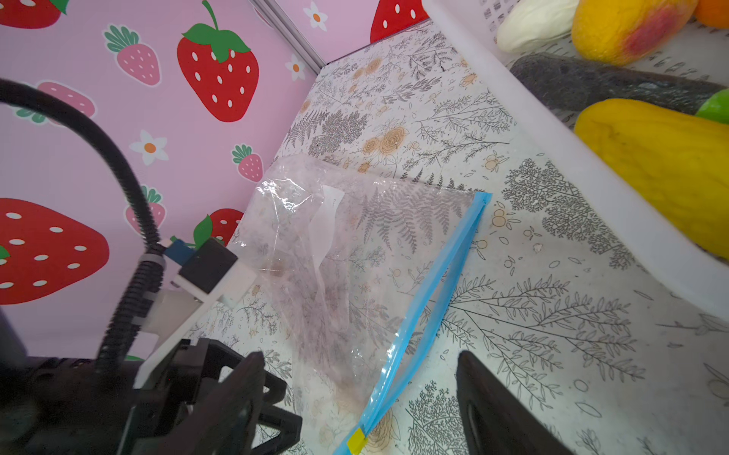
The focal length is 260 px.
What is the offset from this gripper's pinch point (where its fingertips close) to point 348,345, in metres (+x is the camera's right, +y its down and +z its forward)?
(-0.012, 0.075, 0.179)

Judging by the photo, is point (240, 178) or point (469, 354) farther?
point (240, 178)

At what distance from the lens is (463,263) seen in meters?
0.232

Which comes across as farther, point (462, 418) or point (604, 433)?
point (604, 433)

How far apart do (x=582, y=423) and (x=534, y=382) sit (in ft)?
0.090

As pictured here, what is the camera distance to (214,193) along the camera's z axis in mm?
620

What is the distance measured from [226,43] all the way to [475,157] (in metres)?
0.625

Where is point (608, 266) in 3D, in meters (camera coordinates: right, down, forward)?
(0.166, 0.029, 0.171)

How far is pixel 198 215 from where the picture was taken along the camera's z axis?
60.6cm

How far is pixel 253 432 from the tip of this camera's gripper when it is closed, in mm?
40

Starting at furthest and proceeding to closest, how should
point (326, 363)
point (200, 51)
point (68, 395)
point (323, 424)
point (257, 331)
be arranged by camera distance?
point (200, 51), point (257, 331), point (326, 363), point (323, 424), point (68, 395)

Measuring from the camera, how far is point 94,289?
50.7 centimetres

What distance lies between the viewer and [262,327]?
38.1 cm

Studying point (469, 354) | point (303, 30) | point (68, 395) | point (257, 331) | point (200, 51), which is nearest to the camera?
point (469, 354)

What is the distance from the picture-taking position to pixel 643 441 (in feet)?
0.441

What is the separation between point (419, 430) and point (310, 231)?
0.279 meters

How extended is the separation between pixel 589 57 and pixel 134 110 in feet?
2.310

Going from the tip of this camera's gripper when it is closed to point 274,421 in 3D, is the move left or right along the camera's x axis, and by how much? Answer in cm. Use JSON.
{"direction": "left", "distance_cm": 6.0}

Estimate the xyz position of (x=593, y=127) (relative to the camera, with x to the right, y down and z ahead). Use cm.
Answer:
(15.4, -5.8, 16.8)

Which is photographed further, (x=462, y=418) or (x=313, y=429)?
(x=313, y=429)

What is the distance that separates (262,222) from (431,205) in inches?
14.77

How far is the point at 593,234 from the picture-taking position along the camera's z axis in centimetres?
18.3

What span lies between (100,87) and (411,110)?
56.7 centimetres

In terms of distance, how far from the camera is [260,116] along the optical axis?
2.172 ft

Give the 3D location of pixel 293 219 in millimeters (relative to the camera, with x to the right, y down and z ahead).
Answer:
(-120, -2, 454)

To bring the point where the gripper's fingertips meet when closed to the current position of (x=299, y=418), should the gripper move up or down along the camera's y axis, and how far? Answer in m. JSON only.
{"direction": "down", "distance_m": 0.089}

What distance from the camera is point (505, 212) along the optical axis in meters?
0.228
